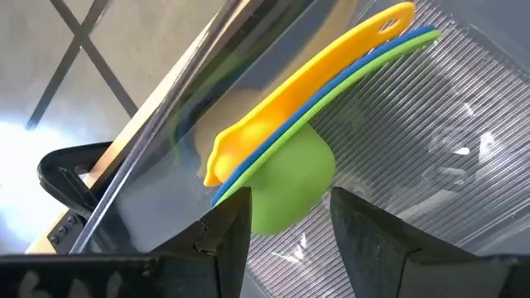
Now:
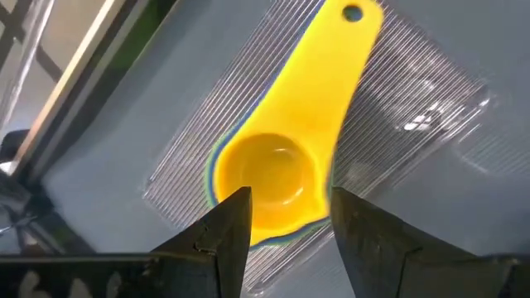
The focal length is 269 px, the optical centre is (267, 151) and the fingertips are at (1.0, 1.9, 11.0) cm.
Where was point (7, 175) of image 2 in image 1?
[86, 186]
